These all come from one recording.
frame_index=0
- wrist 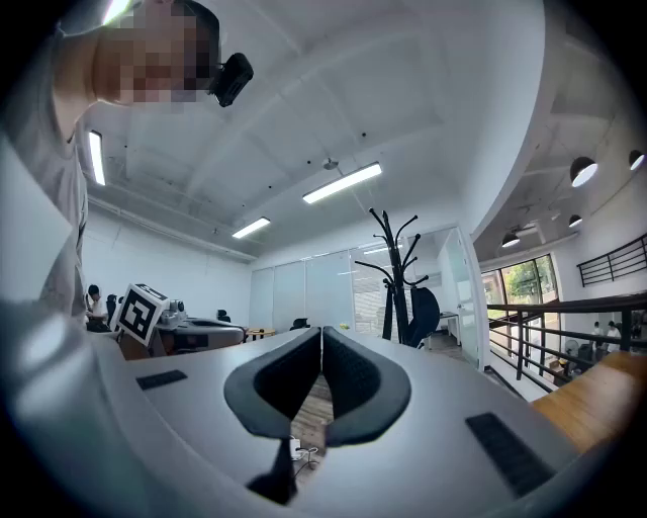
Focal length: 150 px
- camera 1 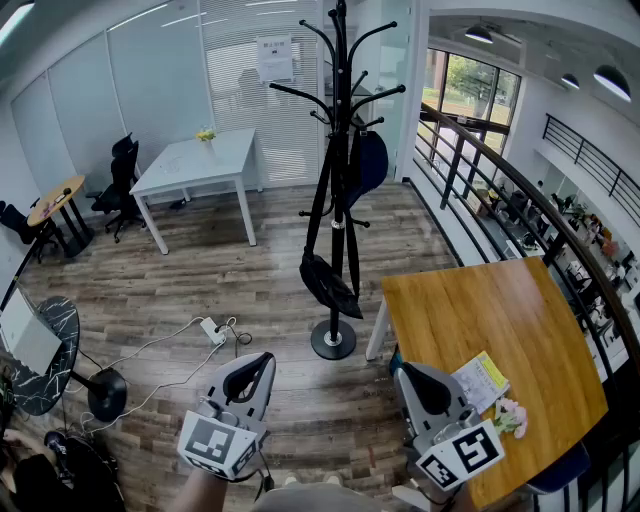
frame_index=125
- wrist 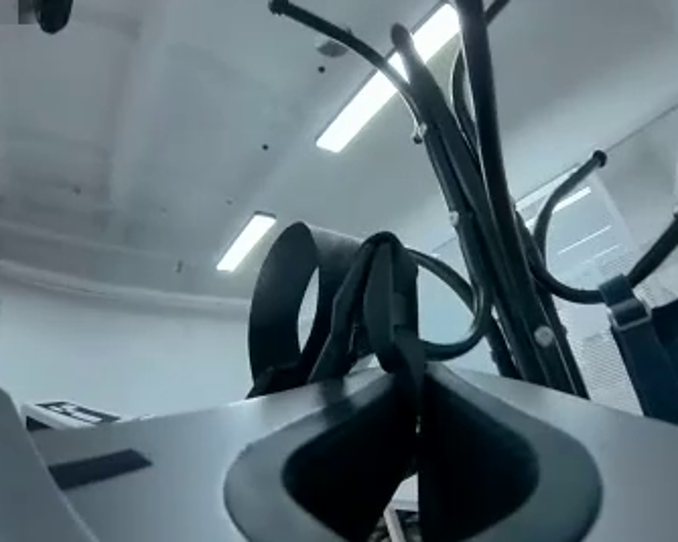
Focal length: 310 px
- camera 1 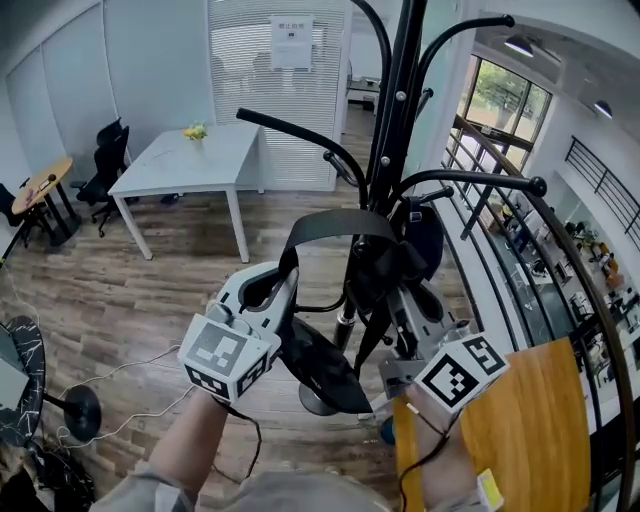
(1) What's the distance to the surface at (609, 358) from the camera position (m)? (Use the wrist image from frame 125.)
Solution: 1.49
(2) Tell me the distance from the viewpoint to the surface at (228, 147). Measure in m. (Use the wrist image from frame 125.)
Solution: 3.06
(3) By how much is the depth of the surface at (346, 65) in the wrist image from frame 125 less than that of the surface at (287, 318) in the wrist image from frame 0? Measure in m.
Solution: 1.07
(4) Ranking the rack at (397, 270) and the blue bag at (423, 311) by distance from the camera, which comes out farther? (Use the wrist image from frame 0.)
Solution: rack
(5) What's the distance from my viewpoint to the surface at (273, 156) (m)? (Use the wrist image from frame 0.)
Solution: 2.42
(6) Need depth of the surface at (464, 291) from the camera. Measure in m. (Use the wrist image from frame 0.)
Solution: 2.07
